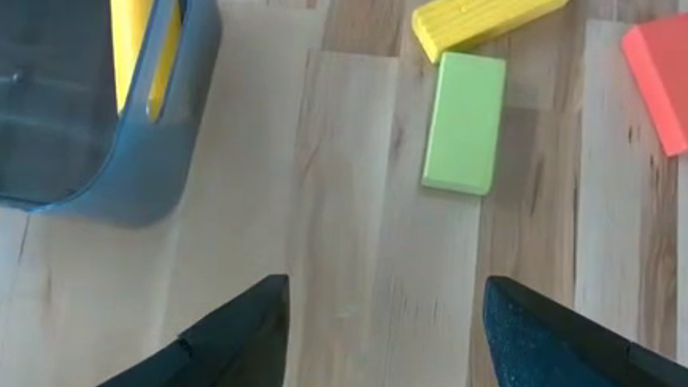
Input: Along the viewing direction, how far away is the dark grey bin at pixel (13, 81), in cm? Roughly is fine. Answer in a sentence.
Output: The estimated depth of the dark grey bin at pixel (13, 81) from the camera is 25 cm.
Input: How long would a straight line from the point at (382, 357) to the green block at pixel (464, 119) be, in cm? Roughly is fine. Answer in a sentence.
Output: The real-world distance between the point at (382, 357) and the green block at pixel (464, 119) is approximately 11 cm.
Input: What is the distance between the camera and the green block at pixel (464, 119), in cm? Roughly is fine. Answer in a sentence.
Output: The distance from the camera to the green block at pixel (464, 119) is 23 cm.
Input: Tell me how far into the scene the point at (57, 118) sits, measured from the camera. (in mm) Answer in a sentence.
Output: The range from the camera to the point at (57, 118) is 246 mm.
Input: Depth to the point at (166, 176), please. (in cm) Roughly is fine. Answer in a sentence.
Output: The camera is separated from the point at (166, 176) by 21 cm.
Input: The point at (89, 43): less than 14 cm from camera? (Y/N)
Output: N.
